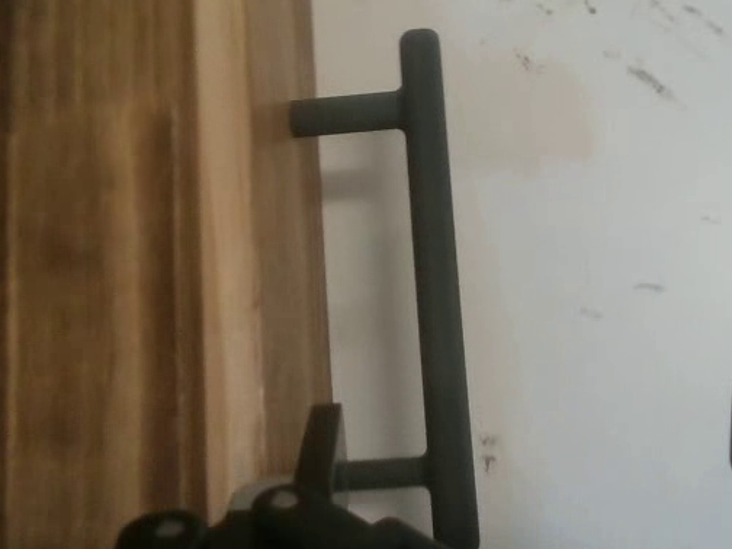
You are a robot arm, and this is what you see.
Q: Find the handle and give the pixel.
A: (434, 301)
Q: how far is it the spot at (22, 35) to the spot at (35, 208)
I need it in mm. Leave out the unit.
A: 52
Q: Estimate how far from the lens the spot at (129, 246) is. I need it in mm. Leave out the unit.
A: 242
